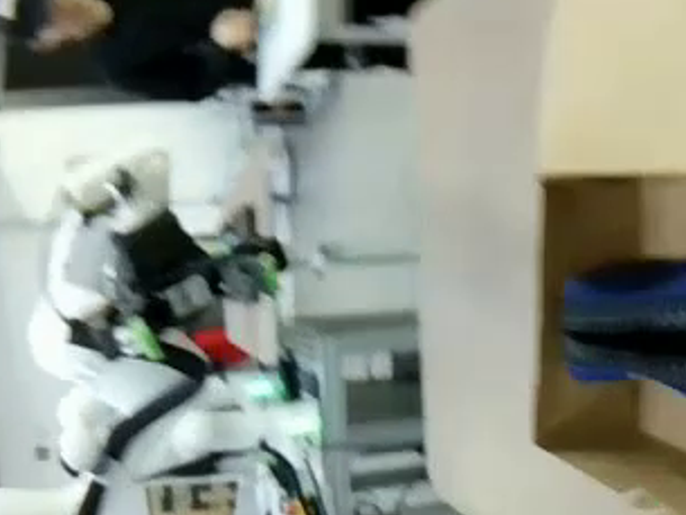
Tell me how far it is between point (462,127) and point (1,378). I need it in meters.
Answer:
~5.376 metres.
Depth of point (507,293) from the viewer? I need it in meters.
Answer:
~0.764 metres.
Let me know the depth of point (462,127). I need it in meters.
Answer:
~0.854 metres.
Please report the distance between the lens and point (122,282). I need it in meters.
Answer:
~0.637 metres.
